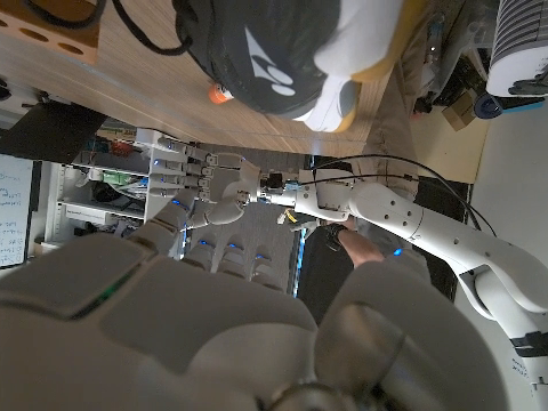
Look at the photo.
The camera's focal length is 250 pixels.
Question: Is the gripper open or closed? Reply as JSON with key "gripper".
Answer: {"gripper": "open"}

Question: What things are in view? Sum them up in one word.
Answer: Equipment

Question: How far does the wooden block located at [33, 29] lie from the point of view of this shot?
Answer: Approx. 24.8 cm.

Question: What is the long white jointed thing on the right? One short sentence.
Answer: It is a robot arm.

